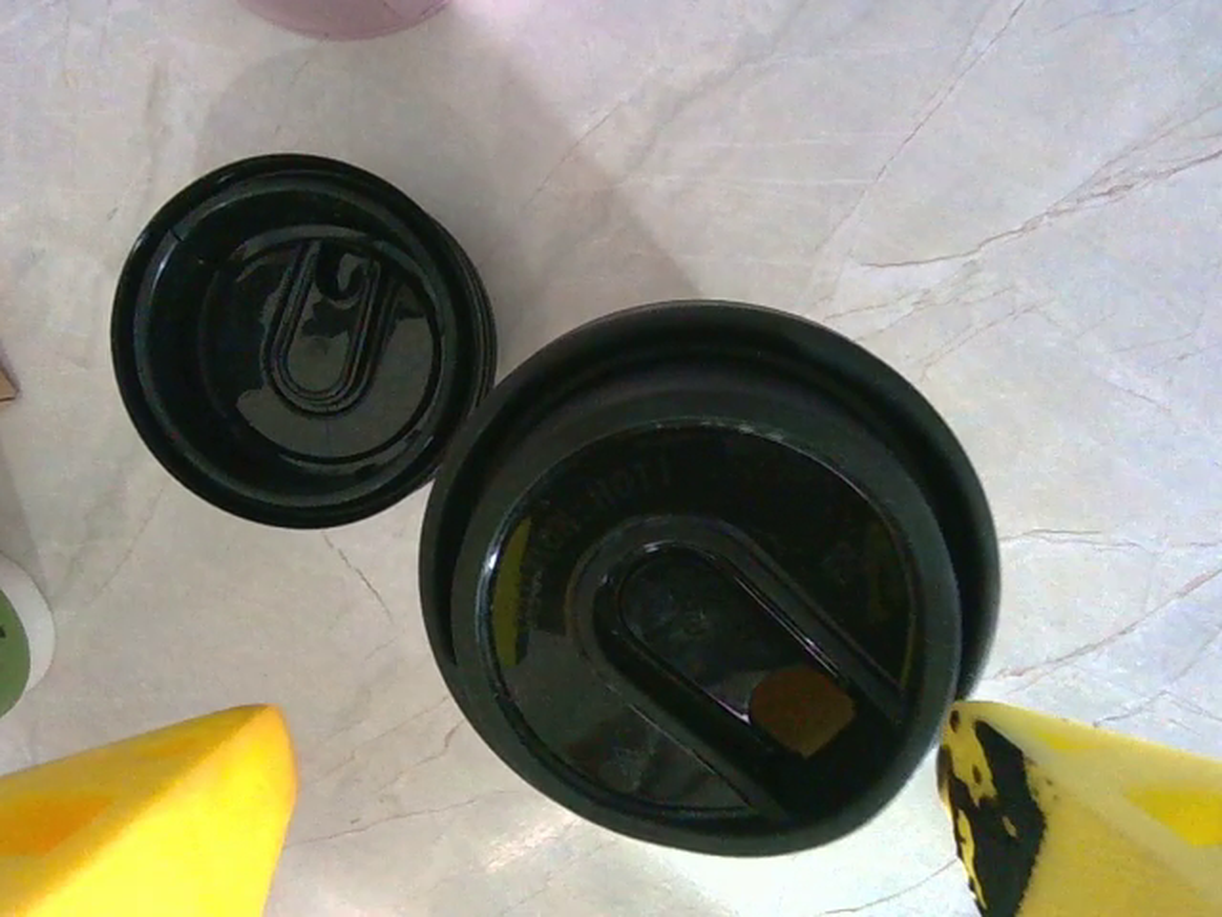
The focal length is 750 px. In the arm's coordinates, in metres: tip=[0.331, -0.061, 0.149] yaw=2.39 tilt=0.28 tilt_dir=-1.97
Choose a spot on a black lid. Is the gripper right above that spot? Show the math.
Black lid: at (302, 342)
Where the gripper would land: (624, 682)
Error right in the image ≈ -0.093 m
Error up in the image ≈ 0.046 m
Image right, in the arm's axes = (cos(yaw), sin(yaw)) = (cos(2.39), sin(2.39)) = (-0.731, 0.683)
Image up, in the arm's axes = (-sin(yaw), cos(yaw)) = (-0.683, -0.731)
Move = error right × image right + error up × image up = -0.093 × (-0.731, 0.683) + 0.046 × (-0.683, -0.731) = (0.037, -0.097) m
Goal = tip + move = (0.331, -0.061) + (0.037, -0.097) = (0.368, -0.158) m
Length of the move = √(0.037² + (-0.097)²) = 0.104 m
Lined up (within 0.02 m)? 0.104 ≥ 0.02, so no
